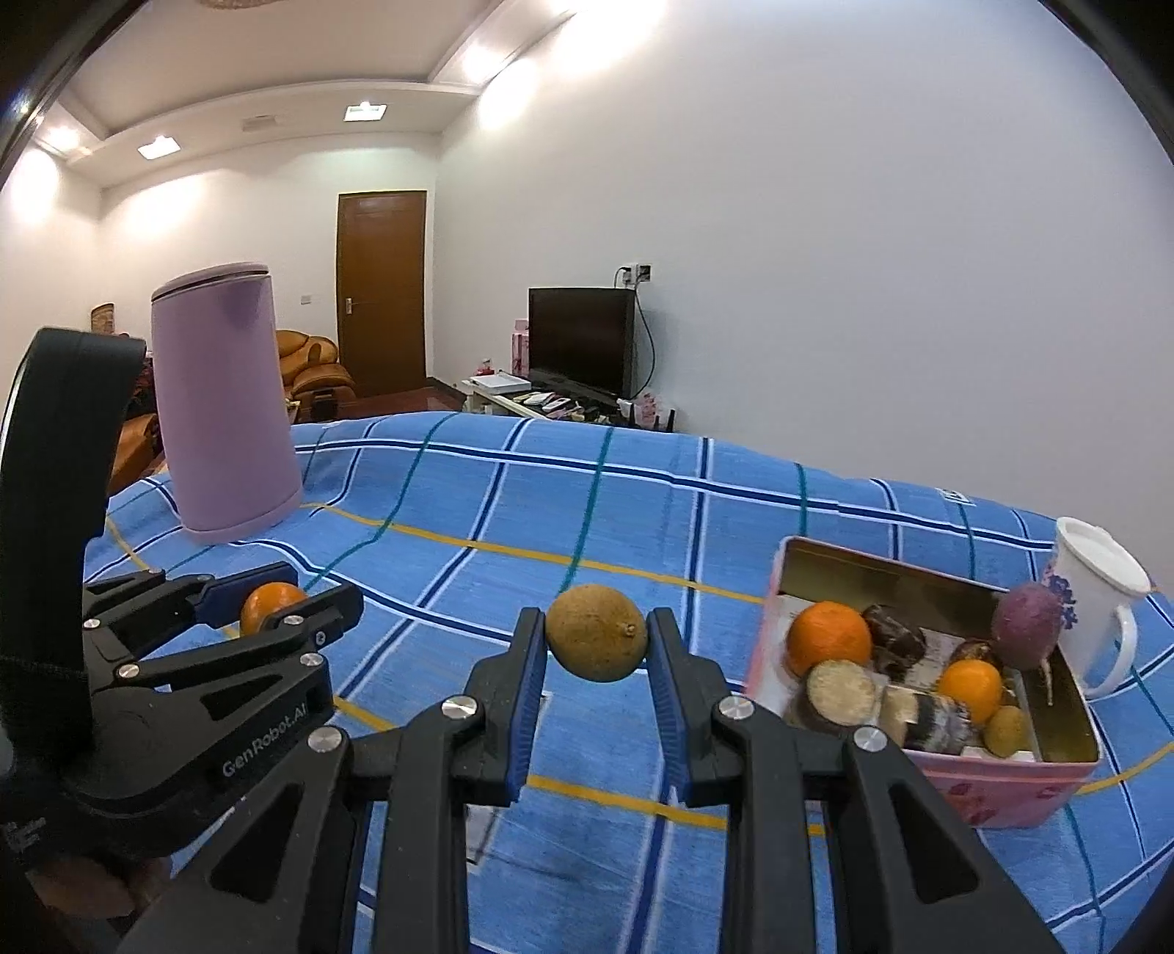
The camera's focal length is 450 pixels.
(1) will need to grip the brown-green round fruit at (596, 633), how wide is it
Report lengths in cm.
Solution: 2.6 cm wide.
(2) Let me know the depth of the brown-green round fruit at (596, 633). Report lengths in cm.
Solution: The brown-green round fruit at (596, 633) sits about 10.8 cm away.
